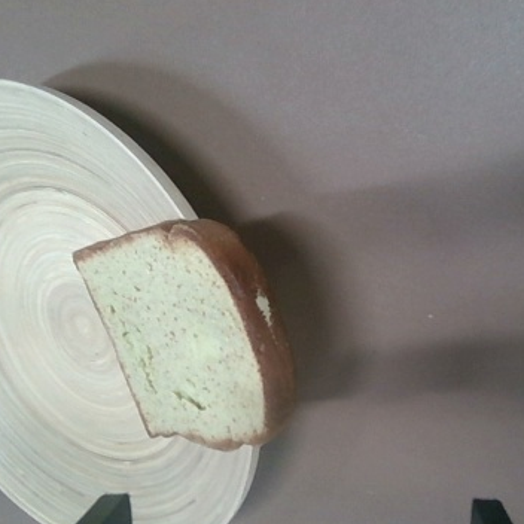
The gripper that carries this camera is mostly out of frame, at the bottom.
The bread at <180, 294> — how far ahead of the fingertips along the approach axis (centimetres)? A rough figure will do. 10 centimetres
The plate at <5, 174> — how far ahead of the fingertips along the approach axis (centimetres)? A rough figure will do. 19 centimetres
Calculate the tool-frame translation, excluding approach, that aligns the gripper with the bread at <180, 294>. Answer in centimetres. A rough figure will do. Left: 6 centimetres, then up: 5 centimetres
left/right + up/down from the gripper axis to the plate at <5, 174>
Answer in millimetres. Left: 186 millimetres, then up: 114 millimetres
